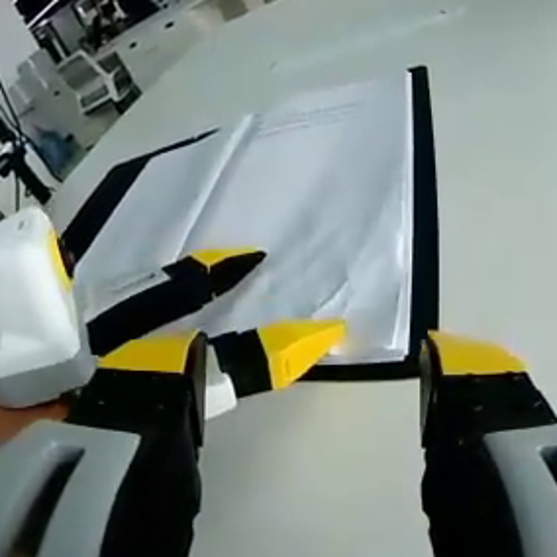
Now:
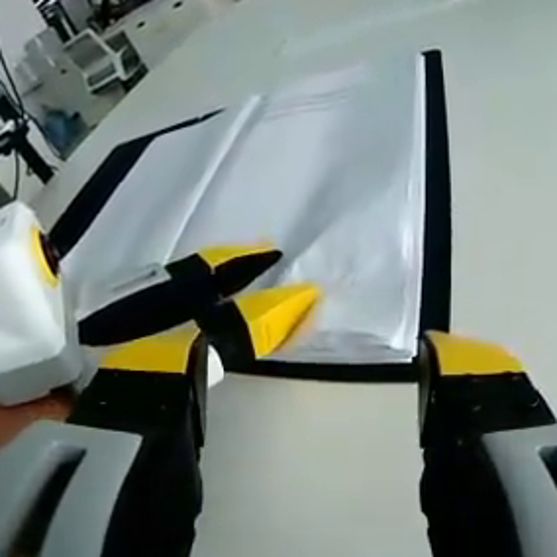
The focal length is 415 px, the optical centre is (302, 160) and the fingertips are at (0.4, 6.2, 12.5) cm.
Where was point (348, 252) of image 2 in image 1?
[344, 259]
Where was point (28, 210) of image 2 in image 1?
[44, 215]
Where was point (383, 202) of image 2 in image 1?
[375, 212]
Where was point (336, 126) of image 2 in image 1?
[329, 141]
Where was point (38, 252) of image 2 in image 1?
[55, 254]
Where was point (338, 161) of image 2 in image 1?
[331, 174]
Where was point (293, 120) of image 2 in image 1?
[286, 137]
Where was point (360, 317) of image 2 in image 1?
[358, 321]
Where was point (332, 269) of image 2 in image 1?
[330, 277]
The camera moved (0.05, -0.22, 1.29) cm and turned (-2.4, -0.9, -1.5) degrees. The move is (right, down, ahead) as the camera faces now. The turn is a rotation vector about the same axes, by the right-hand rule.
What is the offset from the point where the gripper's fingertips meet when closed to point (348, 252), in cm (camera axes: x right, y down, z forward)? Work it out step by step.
In image 1: (344, 259)
Lens distortion: too large to triangulate
Depth ≈ 22.3 cm
Right of the camera ≈ 2.5 cm
Down from the camera ≈ 5.1 cm
From the fingertips = (right, down, depth) - fingertips = (2.5, 5.1, 22.3) - (0.4, 6.2, 12.5) = (2.1, -1.1, 9.8) cm
Between the fingers? no
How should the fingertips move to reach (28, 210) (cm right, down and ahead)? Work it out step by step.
In image 1: (44, 215)
Lens distortion: too large to triangulate
Depth ≈ 15.4 cm
Right of the camera ≈ -12.2 cm
Down from the camera ≈ 2.3 cm
From the fingertips = (right, down, depth) - fingertips = (-12.2, 2.3, 15.4) - (0.4, 6.2, 12.5) = (-12.6, -3.9, 2.9) cm
Between the fingers? no
